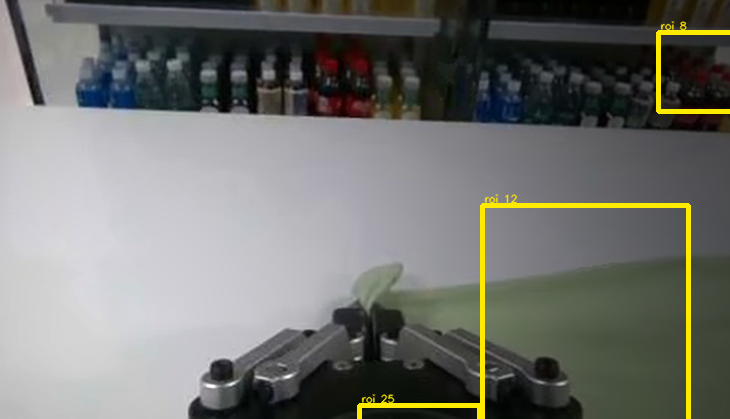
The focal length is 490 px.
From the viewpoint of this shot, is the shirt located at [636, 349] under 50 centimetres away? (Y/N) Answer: Y
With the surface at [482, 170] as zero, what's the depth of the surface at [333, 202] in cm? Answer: -5.0 centimetres
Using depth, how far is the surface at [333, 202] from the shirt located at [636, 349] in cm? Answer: 17.9 centimetres
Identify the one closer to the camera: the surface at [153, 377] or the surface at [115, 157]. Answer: the surface at [153, 377]
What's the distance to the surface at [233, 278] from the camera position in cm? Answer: 24.6 centimetres
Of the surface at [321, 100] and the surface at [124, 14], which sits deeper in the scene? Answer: the surface at [321, 100]
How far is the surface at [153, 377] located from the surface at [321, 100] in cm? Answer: 109.5 centimetres
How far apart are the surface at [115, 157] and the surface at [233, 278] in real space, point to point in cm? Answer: 15.6 centimetres
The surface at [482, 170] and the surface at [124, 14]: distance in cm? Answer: 100.8 centimetres
